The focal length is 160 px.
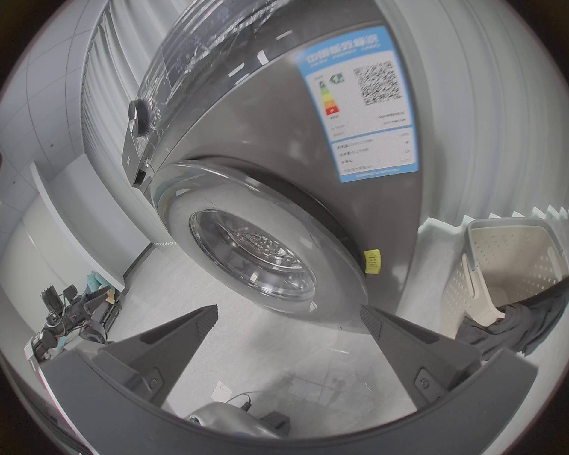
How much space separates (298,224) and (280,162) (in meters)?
0.062

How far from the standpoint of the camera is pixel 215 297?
0.950 meters

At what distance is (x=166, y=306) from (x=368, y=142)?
66.71 inches

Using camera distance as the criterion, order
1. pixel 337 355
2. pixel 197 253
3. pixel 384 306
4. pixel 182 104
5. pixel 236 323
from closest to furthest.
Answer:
pixel 182 104, pixel 384 306, pixel 197 253, pixel 337 355, pixel 236 323

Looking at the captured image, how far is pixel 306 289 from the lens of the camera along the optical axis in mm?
343

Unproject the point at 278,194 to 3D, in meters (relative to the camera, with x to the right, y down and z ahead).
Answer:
(-0.005, -0.027, 0.129)

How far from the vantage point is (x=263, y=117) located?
115mm

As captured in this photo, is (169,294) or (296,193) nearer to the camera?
(296,193)

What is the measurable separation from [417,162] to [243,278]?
48.0 cm

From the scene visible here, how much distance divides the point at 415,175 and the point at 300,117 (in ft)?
0.341

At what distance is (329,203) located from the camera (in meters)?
0.153

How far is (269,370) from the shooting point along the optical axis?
0.494 m

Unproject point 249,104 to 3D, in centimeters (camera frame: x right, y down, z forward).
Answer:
(-3.0, -10.4, 10.9)

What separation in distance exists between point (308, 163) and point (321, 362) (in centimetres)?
65.3

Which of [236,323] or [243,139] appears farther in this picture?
[236,323]

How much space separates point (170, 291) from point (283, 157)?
1733mm

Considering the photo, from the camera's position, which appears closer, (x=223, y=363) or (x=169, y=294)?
(x=223, y=363)

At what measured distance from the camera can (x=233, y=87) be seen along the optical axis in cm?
10.1

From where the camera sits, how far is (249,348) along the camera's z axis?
601 mm

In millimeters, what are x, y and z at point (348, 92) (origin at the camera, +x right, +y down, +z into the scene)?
(43, -92, 81)

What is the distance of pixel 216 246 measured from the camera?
41.6cm

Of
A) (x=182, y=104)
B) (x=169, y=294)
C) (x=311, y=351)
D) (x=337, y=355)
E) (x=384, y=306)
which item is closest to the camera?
(x=182, y=104)

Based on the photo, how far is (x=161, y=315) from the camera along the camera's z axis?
1040 mm
